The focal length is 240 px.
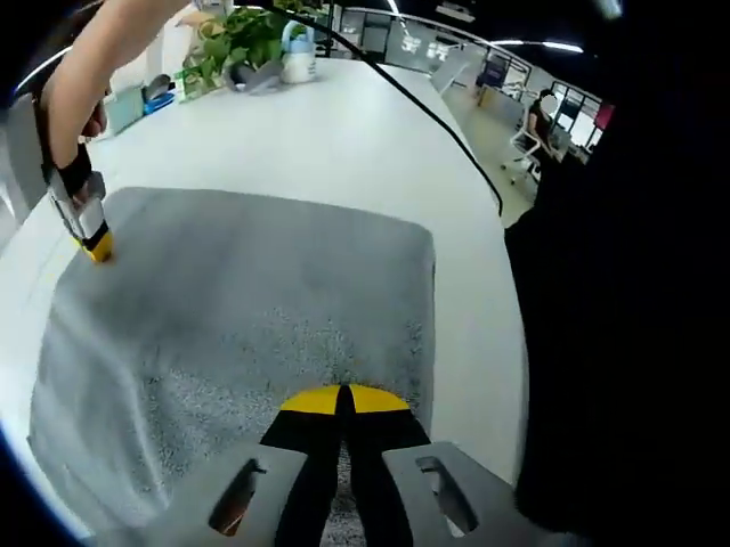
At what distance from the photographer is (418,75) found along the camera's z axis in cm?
94.1

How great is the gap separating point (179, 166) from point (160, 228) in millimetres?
123

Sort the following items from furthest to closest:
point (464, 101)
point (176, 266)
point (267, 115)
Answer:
point (464, 101) → point (267, 115) → point (176, 266)

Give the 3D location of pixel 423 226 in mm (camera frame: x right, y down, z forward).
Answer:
(62, -44, 201)

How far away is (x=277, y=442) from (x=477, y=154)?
3052 millimetres

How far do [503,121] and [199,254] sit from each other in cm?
612.7

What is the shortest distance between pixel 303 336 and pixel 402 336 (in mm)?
55

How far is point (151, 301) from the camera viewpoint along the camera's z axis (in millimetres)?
126

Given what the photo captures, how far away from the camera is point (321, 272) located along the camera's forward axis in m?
0.154

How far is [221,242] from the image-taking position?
15.8cm

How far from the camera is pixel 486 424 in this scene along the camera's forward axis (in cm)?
11.5

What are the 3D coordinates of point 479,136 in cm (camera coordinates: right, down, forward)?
(185.6, -205.1, 273.2)

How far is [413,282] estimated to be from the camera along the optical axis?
0.162m

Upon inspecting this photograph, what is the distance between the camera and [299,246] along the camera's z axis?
0.167 metres

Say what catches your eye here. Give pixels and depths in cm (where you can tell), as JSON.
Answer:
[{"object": "black cable", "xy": [434, 113]}, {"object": "potted plant", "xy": [238, 31]}, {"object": "grey towel", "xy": [252, 286], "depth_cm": 14.3}, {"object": "white table", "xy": [378, 137], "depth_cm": 29.9}]

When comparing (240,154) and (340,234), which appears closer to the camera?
(340,234)

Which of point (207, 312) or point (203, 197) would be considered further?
point (203, 197)

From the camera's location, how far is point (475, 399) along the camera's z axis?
12.4 cm
